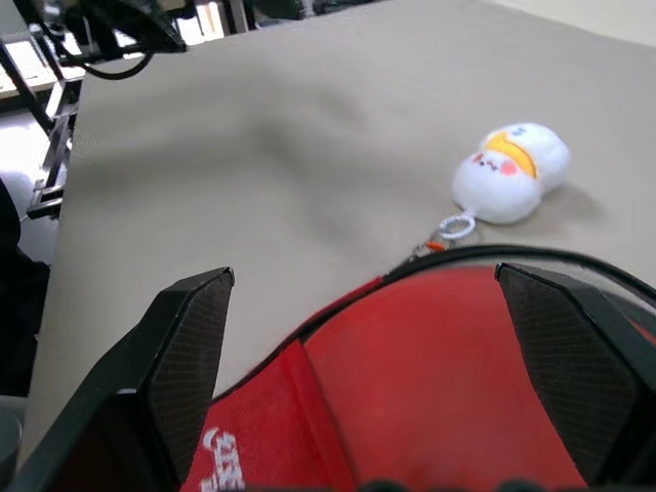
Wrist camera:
Prompt: the depth at the spot at (x=294, y=452)? Report lengths in inches.
Response: ~5.9 inches

Prompt: how much deeper in the frame is the spot at (x=59, y=353) than the spot at (x=507, y=290)
Report lengths in inches.
Response: ~4.7 inches

Prompt: Between the spot at (x=550, y=375) and the spot at (x=288, y=443), how far is it? Report lengths in inches.
Response: ~4.1 inches

Prompt: I'm trying to tell which is farther from the camera, the spot at (x=288, y=443) or the spot at (x=371, y=124).
Response: the spot at (x=371, y=124)

Prompt: How far off is the spot at (x=550, y=375) from whoever took this picture? Report lengths in inches.
Response: ~3.2 inches

Prompt: Say whether the spot at (x=501, y=130) is located less than 4.2 inches from the camera that shot this. True or false?
Response: false

